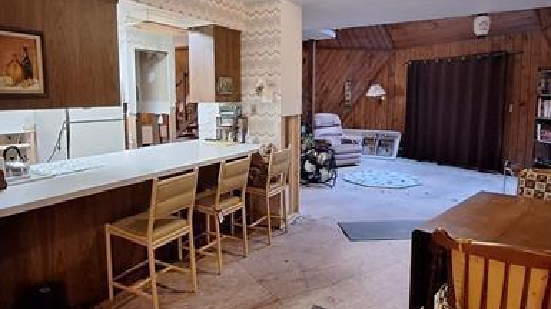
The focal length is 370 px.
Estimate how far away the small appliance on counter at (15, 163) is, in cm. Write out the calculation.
Opposite edges: (15, 144), (15, 178)
Physical size ≈ 22.4 cm
Size in pixels = 178 - 144 = 34 px
Depth = focal length × physical size / size in pixels = 370 × 22.4 / 34 = 243.8 cm
